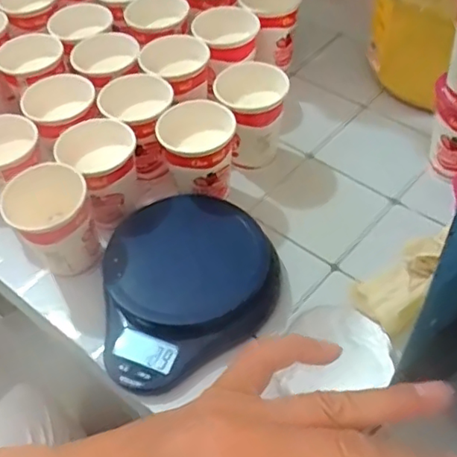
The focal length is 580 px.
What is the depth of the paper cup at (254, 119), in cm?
56.0
